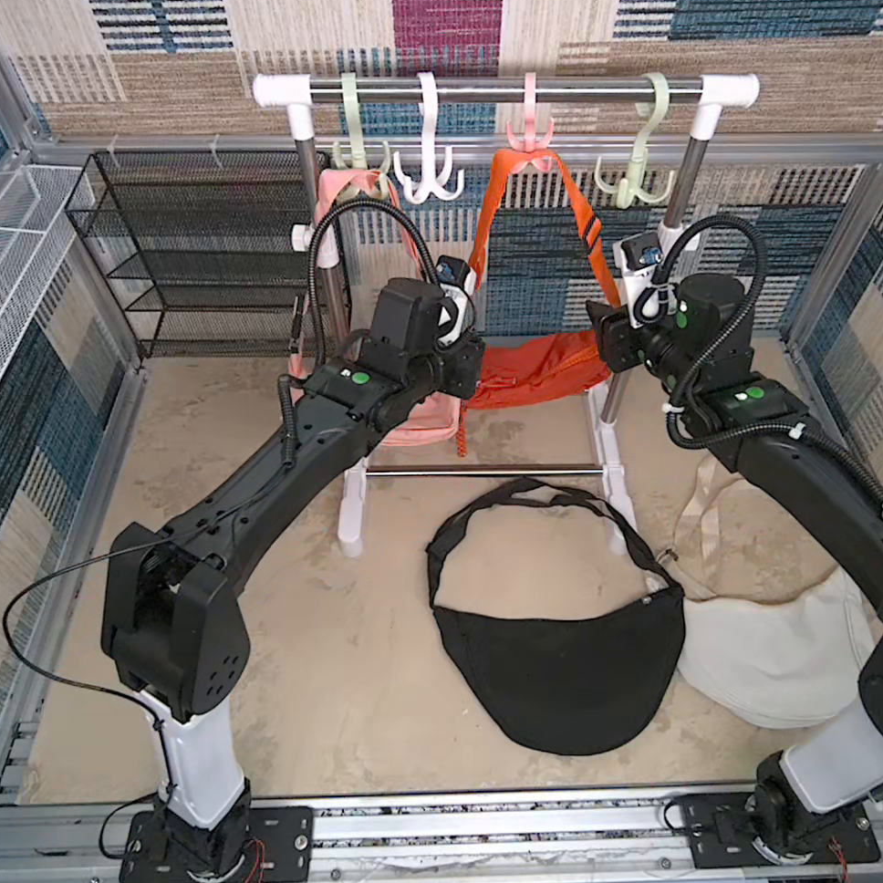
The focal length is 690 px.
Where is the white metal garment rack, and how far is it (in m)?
(355, 474), 1.009 m
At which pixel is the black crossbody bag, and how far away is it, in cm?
(572, 684), 82.9 cm
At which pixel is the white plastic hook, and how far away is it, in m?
(417, 192), 0.729 m
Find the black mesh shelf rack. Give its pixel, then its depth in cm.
(216, 235), 109.3 cm
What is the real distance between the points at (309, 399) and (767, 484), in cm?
39.7
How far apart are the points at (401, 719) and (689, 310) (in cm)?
58.2
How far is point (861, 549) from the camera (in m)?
0.502
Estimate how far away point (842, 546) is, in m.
0.522
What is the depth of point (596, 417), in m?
1.068
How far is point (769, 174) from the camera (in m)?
1.026
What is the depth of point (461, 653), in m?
0.860
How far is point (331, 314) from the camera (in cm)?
86.6
